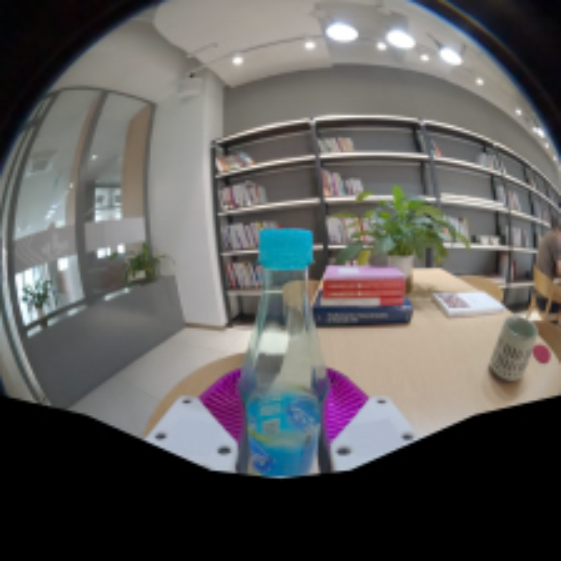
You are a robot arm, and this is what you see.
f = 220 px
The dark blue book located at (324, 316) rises 42 millimetres from the tabletop.
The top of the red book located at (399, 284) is 103 millimetres above the tabletop.
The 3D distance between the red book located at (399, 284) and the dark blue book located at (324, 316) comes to 200 millimetres.
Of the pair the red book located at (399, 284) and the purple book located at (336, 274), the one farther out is the purple book.
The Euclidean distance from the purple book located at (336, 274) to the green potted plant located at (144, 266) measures 2223 millimetres.
